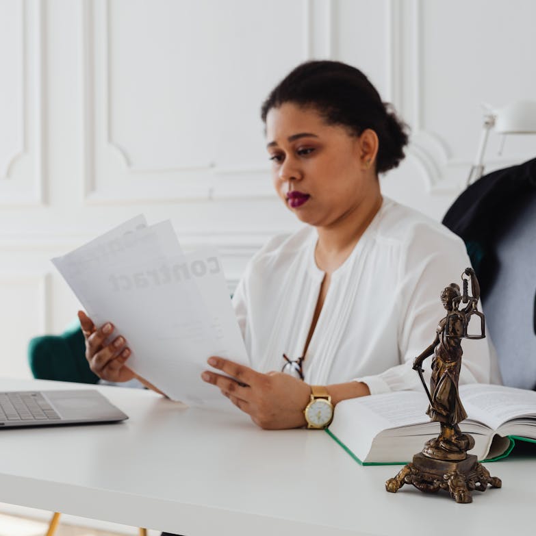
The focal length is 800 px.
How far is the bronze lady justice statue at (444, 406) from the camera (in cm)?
77.0
